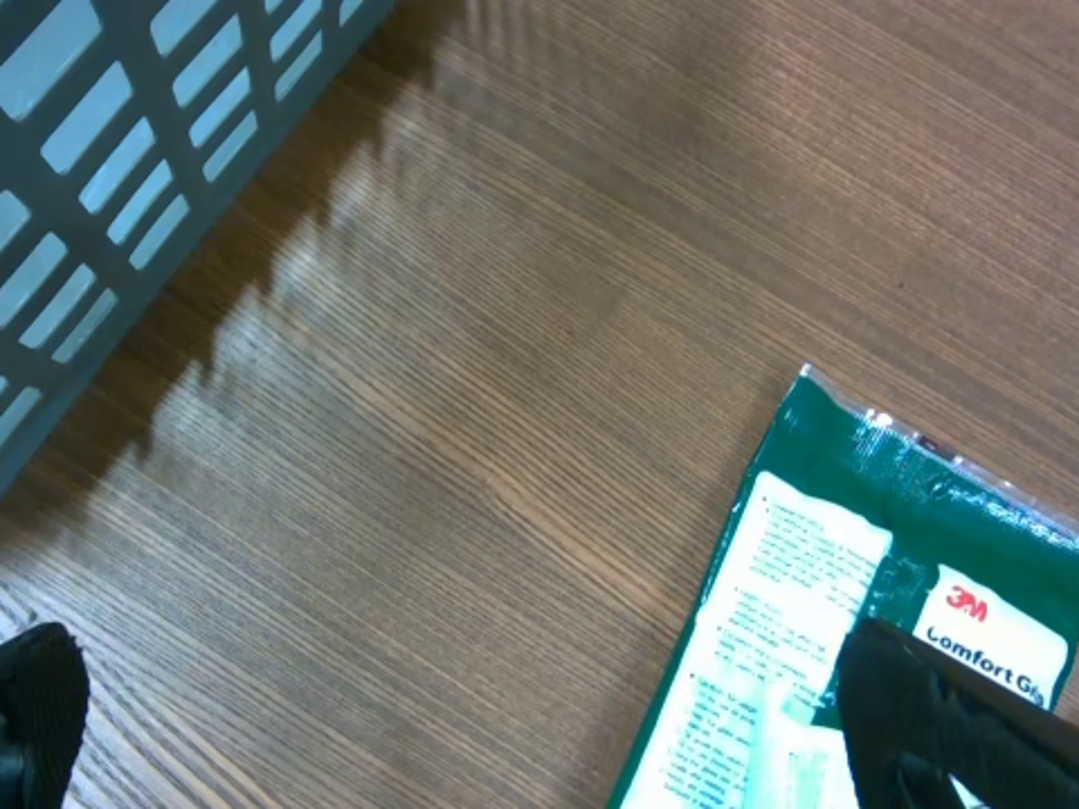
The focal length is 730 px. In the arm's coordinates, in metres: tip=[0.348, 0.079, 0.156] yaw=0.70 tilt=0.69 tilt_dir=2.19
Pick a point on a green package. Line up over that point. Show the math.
Green package: pixel (877, 529)
Going straight down, the gripper lands at: (430, 607)
Gap right in the image ≈ 0.163 m
Gap up in the image ≈ 0.029 m
Image right, in the arm's axes = (cos(yaw), sin(yaw)) = (cos(0.70), sin(0.70)) = (0.765, 0.644)
Image up, in the arm's axes = (-sin(yaw), cos(yaw)) = (-0.644, 0.765)
Move = gap right * image right + gap up * image up = 0.163 * (0.765, 0.644) + 0.029 * (-0.644, 0.765) = (0.106, 0.127) m
New position = tip + move = (0.348, 0.079) + (0.106, 0.127) = (0.454, 0.206) m
Distance to move = sqrt(0.106^2 + 0.127^2) = 0.165 m
Lined up before the move (within 0.02 m)? 0.165 >= 0.02, so no
